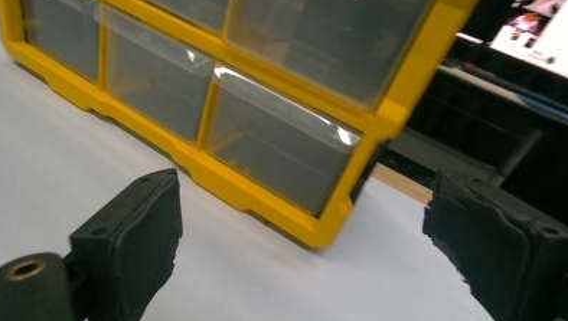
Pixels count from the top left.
Q: Is the spot at (88, 26) or the spot at (278, 95) the nearer one?
A: the spot at (278, 95)
Q: depth check: the spot at (375, 182) vs the spot at (476, 48), which is farther
A: the spot at (476, 48)
Q: Depth of the spot at (75, 114) from the viewer? A rough figure will do. Don't use digits.
A: twelve inches
Q: Give me the depth of the spot at (296, 172). A rough figure will do. Don't use digits.
A: nine inches
Q: I want to know how far the spot at (340, 287) is from the camera. A rough figure will do. Don't use digits.
A: nine inches
